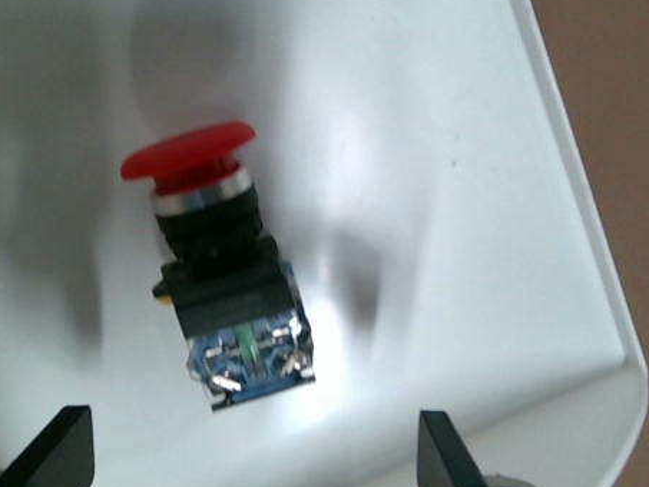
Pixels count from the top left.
Prompt: Pick the nearer of the point at x=629, y=440 and the button at x=219, y=264.
Response: the button at x=219, y=264

Prompt: Pick the nearer of the point at x=290, y=443 and the point at x=26, y=198.
Response: the point at x=26, y=198

Prompt: How much distance separates the camera from the point at x=586, y=441, in m? No need to be exact.
Response: 0.19 m

Prompt: Any idea how far the button at x=219, y=264 is from the point at x=290, y=443, in m? No need to be exact.
Response: 0.09 m

Prompt: Camera-to-point at x=10, y=377 range, in m? No need to be exact.
Response: 0.18 m

Prompt: From where this photo was taken, how far away is the point at x=344, y=75, in m? No need to be exact.
Response: 0.17 m

Prompt: Measure how far the point at x=344, y=75 and the point at x=85, y=324 are from each other. (Unit: m) No need to be exact.
Response: 0.12 m

